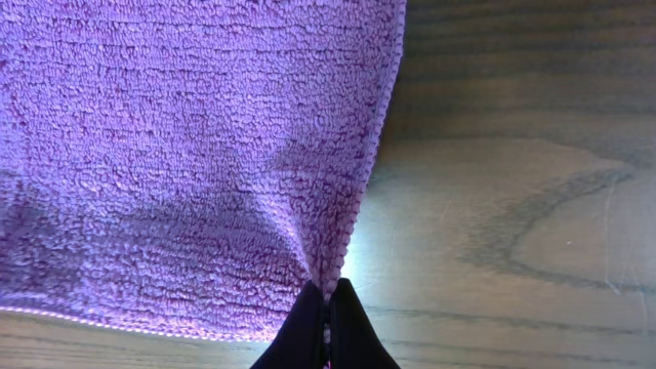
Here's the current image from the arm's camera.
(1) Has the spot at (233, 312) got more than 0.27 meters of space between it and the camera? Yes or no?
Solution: No.
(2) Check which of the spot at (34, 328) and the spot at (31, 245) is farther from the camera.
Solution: In terms of distance to the camera, between the spot at (34, 328) and the spot at (31, 245) the larger belongs to the spot at (34, 328).
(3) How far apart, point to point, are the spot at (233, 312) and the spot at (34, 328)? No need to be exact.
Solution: A straight line from the spot at (233, 312) to the spot at (34, 328) would be 0.13 meters long.
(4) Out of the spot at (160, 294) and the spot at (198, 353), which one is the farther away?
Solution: As for the spot at (160, 294) and the spot at (198, 353), the farther away is the spot at (198, 353).
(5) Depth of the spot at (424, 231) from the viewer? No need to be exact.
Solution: The spot at (424, 231) has a depth from the camera of 0.13 meters.
